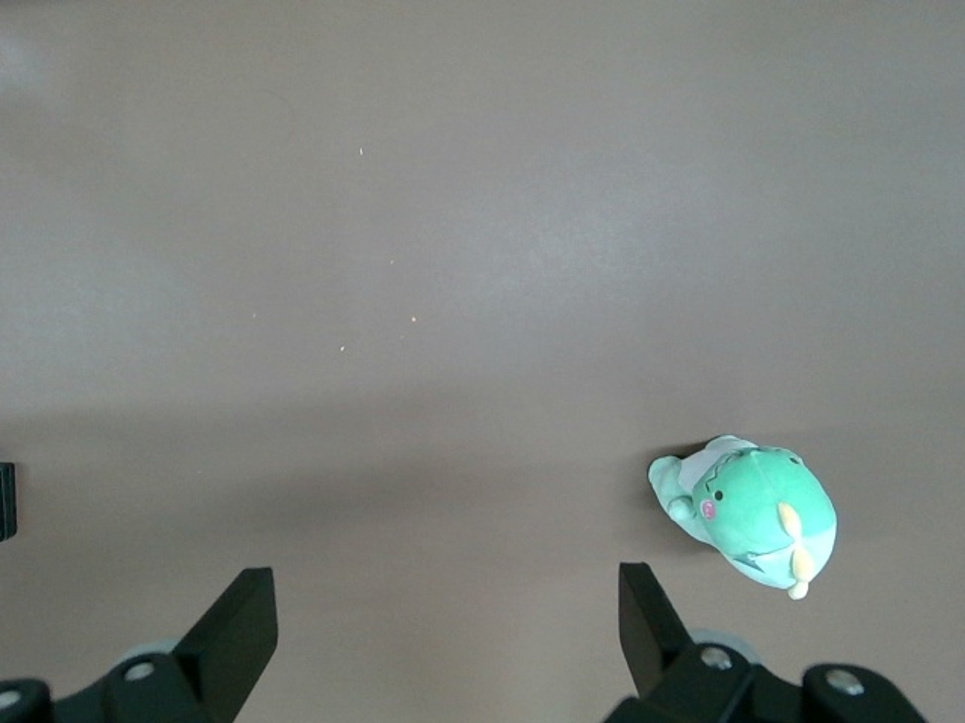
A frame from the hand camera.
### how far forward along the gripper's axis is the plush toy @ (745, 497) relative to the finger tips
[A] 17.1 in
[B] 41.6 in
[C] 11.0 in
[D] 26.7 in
C

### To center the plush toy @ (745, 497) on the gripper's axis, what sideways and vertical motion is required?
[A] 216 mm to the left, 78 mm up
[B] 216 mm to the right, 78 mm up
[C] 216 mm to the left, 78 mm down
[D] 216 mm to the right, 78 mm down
D

